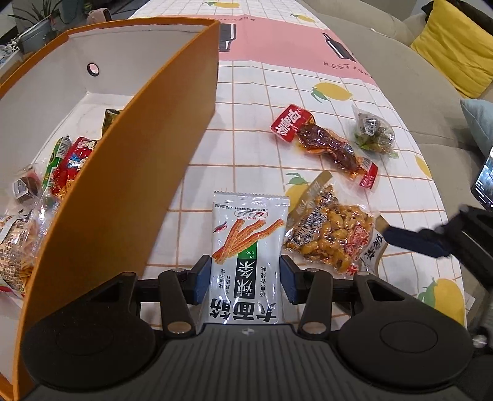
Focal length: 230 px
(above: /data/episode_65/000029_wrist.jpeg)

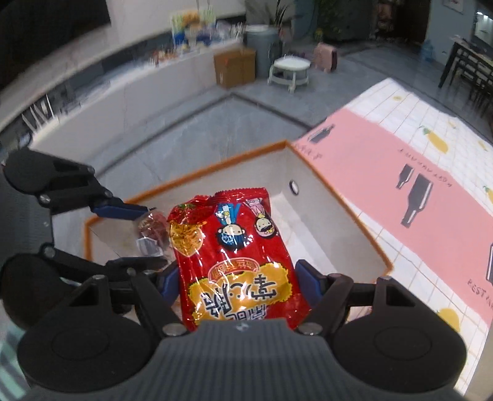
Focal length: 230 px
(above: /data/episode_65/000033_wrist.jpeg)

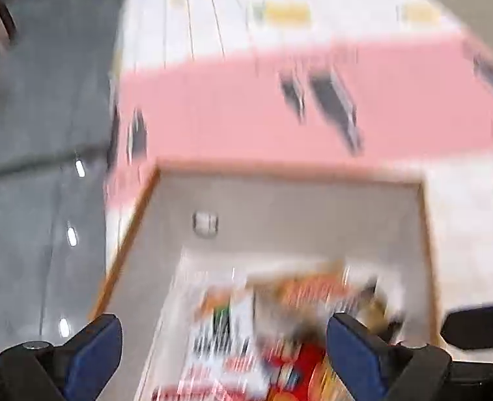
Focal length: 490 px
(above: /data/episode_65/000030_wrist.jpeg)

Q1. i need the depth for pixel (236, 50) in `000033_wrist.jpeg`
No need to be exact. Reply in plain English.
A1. Pixel (236, 50) in `000033_wrist.jpeg` has a depth from the camera of 1381 mm.

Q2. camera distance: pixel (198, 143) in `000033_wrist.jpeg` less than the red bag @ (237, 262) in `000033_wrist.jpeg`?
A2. No.

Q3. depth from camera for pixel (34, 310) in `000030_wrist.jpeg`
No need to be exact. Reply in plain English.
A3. Pixel (34, 310) in `000030_wrist.jpeg` has a depth from the camera of 898 mm.

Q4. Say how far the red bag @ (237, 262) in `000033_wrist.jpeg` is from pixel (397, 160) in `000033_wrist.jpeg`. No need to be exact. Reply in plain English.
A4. The direct distance between the red bag @ (237, 262) in `000033_wrist.jpeg` and pixel (397, 160) in `000033_wrist.jpeg` works out to 489 mm.

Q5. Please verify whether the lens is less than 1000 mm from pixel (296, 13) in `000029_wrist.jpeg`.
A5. Yes.

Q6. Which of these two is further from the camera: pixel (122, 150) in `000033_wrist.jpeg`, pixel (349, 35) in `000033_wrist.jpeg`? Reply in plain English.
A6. As for pixel (122, 150) in `000033_wrist.jpeg` and pixel (349, 35) in `000033_wrist.jpeg`, the farther away is pixel (349, 35) in `000033_wrist.jpeg`.

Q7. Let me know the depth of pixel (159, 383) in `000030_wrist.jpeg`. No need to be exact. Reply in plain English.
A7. In camera coordinates, pixel (159, 383) in `000030_wrist.jpeg` has a depth of 360 mm.

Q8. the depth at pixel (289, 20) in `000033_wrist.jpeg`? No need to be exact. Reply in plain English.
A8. The picture puts pixel (289, 20) in `000033_wrist.jpeg` at a depth of 1866 mm.

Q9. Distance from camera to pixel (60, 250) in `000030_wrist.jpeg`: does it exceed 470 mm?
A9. Yes.

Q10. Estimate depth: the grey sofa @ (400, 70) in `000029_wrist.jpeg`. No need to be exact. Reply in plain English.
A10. The distance between the camera and the grey sofa @ (400, 70) in `000029_wrist.jpeg` comes out to 445 mm.

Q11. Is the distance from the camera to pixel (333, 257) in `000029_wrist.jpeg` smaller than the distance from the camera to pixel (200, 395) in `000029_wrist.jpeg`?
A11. No.

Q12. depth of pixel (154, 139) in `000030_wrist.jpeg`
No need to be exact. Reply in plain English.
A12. The picture puts pixel (154, 139) in `000030_wrist.jpeg` at a depth of 591 mm.

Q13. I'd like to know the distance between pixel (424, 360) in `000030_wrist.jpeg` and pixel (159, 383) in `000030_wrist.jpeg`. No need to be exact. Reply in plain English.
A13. Measured point to point, pixel (424, 360) in `000030_wrist.jpeg` and pixel (159, 383) in `000030_wrist.jpeg` are 308 mm apart.

